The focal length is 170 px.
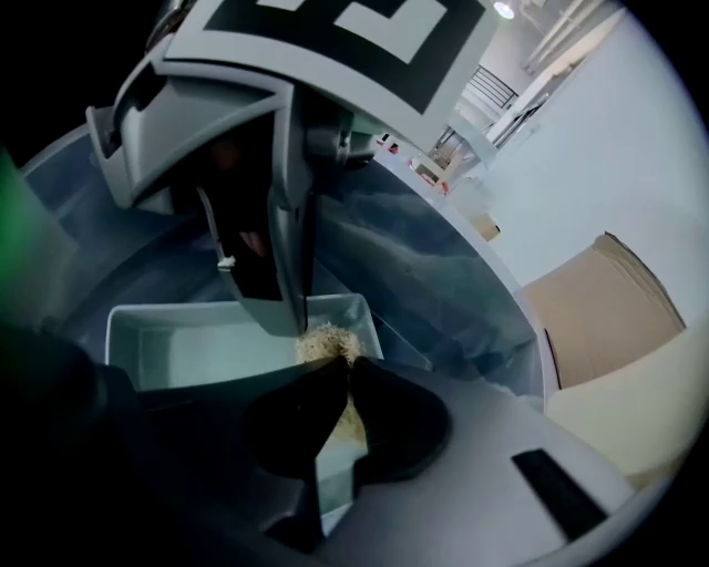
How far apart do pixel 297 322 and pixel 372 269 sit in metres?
0.088

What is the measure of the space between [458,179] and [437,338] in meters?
0.895

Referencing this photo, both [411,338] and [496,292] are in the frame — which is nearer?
[496,292]

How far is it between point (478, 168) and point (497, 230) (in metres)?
0.392

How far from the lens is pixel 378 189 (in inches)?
4.26

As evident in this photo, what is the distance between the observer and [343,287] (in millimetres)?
194

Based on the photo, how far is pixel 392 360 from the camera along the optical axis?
0.588 ft

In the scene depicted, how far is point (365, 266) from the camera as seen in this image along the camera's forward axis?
0.159 metres

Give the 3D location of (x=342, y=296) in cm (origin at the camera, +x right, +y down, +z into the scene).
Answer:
(-1.0, 1.6, 13.8)

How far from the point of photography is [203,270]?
12.2 centimetres

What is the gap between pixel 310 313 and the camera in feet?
0.483

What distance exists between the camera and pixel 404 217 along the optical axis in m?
0.111

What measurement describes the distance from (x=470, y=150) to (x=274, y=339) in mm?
1132

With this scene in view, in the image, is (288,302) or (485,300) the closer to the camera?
(288,302)

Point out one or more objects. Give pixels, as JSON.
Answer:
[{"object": "pan", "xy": [187, 348]}]

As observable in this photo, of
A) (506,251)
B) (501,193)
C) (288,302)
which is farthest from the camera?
(501,193)

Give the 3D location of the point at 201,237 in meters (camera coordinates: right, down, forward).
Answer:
(-0.155, -0.040, 0.131)

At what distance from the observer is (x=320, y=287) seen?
18.4 centimetres
